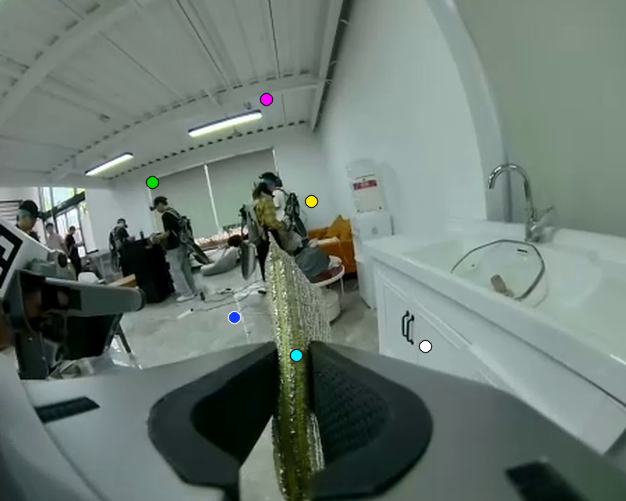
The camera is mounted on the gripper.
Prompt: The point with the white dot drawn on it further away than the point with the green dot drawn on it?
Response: No

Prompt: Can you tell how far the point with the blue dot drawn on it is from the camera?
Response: About 2.2 m

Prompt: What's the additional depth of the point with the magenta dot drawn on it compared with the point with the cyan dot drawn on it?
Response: About 2.9 m

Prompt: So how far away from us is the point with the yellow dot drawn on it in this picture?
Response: About 4.2 m

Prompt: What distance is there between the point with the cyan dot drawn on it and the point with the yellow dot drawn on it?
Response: About 4.3 m

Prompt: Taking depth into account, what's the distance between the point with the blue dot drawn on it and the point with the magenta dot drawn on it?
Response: About 3.4 m

